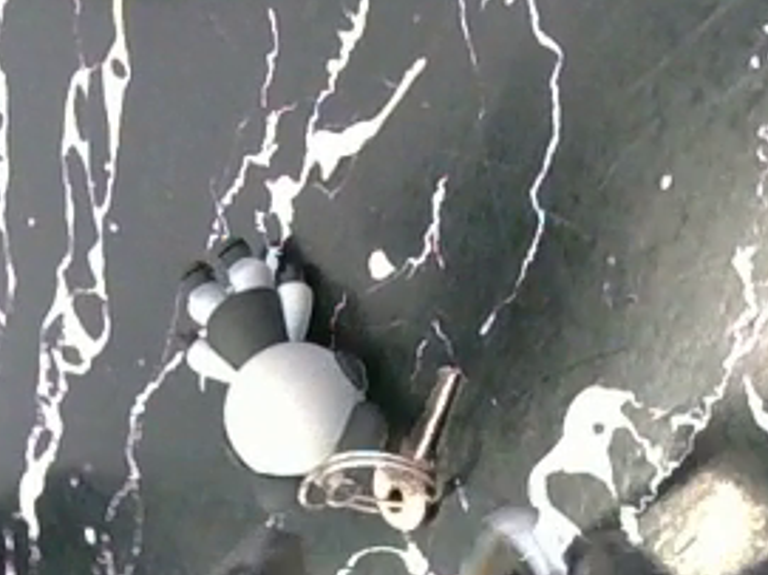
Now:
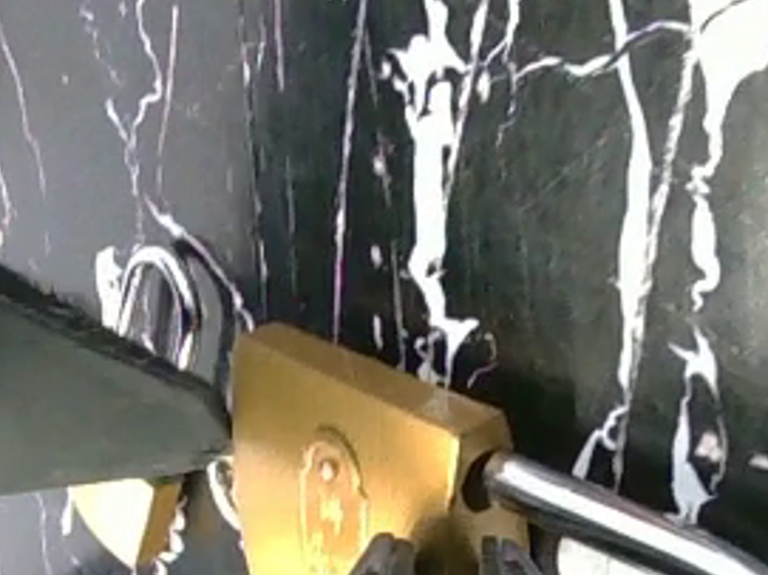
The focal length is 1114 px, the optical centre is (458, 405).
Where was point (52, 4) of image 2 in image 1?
[698, 92]
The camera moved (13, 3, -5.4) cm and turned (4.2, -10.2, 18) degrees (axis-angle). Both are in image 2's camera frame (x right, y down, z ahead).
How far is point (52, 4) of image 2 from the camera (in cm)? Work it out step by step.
In image 1: (698, 92)
Lens distortion: small
With the camera's turn undone = (698, 92) rotated by (-4.2, 10.2, -18) degrees = (804, 73)
Disparity in x = 804 - 52 = 752 px
Pixels from centre = 804 - 458 = 346 px
Depth = (focal length * move right - pixels from centre * move ahead) / disparity = (1114 * 13 - 346 * (-5.4)) / 752 = (14482 - (-1868.4)) / 752 = 16350.4 / 752 = 21.7 cm
